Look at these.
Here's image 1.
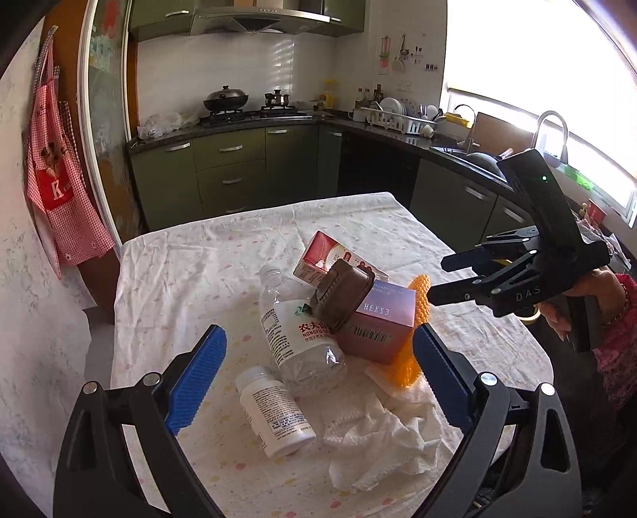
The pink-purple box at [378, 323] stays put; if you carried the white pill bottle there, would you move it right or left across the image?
right
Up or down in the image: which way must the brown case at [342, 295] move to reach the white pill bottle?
down
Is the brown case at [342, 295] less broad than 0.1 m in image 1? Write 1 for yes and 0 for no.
1
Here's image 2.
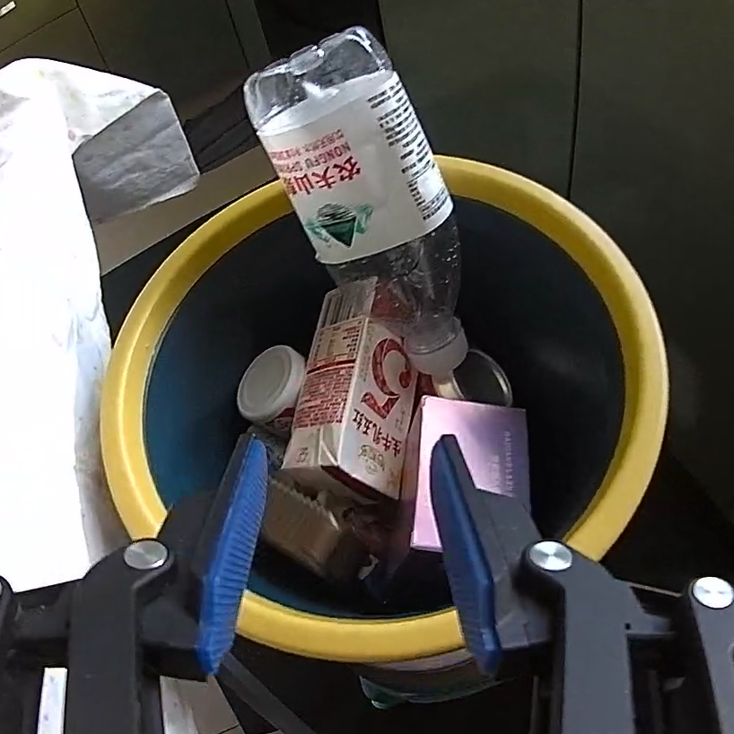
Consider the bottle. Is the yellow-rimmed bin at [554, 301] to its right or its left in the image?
right
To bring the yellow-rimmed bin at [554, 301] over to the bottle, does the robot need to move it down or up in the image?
up
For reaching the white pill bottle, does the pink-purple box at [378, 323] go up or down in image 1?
down
